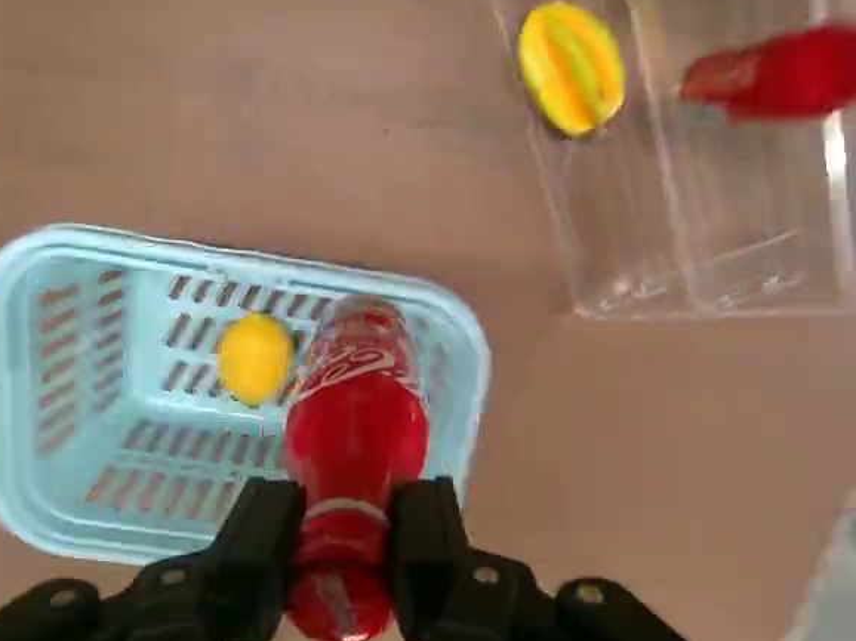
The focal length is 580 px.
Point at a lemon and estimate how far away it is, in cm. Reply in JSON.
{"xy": [255, 356], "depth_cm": 49.5}
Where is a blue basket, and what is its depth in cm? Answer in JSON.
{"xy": [27, 407], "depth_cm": 39.0}
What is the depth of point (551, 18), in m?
0.432
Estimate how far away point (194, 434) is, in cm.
53.4
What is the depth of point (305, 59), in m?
0.479
